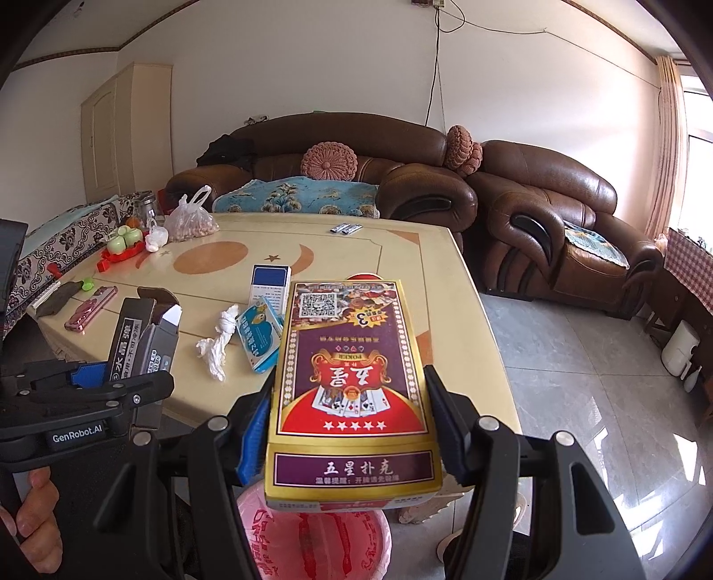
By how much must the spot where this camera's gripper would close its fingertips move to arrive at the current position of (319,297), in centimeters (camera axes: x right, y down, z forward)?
(-1.7, -3.8, 0.4)

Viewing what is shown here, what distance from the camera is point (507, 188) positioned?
120.6 cm

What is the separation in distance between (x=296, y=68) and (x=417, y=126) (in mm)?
1115

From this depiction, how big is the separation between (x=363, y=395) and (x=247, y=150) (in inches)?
83.43

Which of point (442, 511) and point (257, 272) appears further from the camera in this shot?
point (442, 511)

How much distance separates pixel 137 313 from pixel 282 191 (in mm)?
1408

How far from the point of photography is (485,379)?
33.8 cm

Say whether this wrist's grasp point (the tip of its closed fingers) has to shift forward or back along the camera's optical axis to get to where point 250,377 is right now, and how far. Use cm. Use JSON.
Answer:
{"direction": "forward", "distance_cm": 20.0}

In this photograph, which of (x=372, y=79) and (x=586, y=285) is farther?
(x=372, y=79)

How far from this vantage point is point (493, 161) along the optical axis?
1.54 m

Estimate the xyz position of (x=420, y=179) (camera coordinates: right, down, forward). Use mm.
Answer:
(310, -563, 1153)

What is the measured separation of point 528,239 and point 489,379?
3.854ft

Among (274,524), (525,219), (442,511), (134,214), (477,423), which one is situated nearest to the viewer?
(477,423)

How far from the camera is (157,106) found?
1.68 meters

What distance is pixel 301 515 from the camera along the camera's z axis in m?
0.48

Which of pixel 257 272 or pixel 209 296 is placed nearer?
pixel 257 272

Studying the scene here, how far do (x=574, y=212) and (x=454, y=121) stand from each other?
1119 millimetres

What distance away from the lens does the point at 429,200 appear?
1187 millimetres

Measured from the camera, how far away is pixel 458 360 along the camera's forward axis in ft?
1.22

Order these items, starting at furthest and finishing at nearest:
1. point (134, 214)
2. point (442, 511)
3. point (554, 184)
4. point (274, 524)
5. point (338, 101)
point (338, 101)
point (554, 184)
point (134, 214)
point (442, 511)
point (274, 524)

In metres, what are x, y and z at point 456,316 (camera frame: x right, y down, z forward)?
(0.182, 0.027, 0.459)

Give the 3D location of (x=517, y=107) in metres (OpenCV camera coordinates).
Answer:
(1.268, -1.495, 1.424)

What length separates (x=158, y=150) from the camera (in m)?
1.96

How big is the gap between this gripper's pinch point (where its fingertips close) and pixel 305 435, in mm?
49

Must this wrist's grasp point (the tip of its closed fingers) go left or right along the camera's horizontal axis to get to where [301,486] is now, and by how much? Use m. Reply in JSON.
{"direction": "left", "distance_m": 0.017}

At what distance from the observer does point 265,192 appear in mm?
1408
